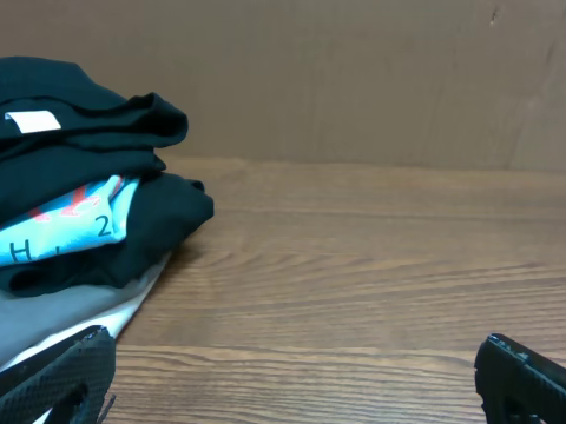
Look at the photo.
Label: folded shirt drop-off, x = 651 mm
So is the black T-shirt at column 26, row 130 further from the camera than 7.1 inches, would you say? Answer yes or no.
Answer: yes
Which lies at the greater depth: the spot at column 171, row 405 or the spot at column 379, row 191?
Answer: the spot at column 379, row 191
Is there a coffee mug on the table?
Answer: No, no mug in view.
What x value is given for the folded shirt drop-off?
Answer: 651 mm
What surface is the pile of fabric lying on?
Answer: The wood-grain tabletop.
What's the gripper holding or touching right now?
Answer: Nothing is held between the fingers, which are wide open.
